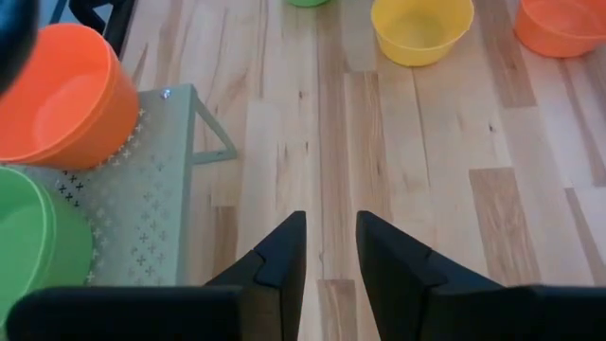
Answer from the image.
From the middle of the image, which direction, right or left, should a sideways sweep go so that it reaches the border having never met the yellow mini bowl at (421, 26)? Left.
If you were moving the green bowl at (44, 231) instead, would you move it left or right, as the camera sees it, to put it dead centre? Right.
